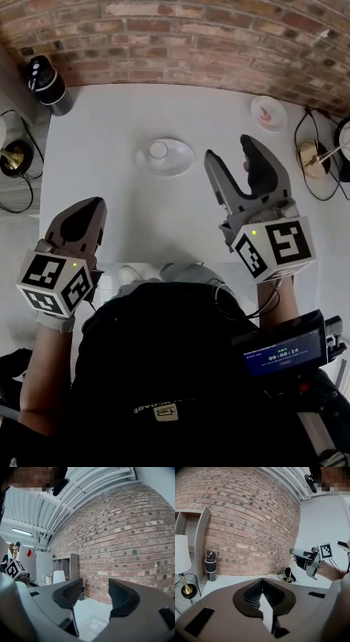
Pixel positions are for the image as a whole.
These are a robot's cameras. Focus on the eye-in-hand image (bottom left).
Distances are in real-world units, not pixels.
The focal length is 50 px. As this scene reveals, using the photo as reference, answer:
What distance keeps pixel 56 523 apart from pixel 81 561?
181.7 centimetres

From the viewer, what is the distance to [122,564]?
1.234 ft

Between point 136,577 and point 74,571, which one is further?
point 74,571

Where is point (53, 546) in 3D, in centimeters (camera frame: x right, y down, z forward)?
(-147.8, -35.1, 204.0)

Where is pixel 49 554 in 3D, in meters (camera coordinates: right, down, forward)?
(-1.204, -0.014, 1.491)

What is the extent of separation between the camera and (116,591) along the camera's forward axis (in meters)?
0.065

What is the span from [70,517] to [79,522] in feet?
2.230

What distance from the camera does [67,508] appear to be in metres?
1.086

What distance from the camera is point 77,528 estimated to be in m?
0.905

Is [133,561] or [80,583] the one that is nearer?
[80,583]

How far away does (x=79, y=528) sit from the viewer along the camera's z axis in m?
0.868

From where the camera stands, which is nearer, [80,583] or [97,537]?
[80,583]

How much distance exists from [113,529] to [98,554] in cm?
29.6

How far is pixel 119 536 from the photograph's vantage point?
1.349 ft

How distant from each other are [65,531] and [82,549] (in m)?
0.921

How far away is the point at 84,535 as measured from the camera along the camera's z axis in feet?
2.422

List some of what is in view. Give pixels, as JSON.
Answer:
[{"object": "cup", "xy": [93, 621]}]

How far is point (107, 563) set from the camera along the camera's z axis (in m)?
0.464
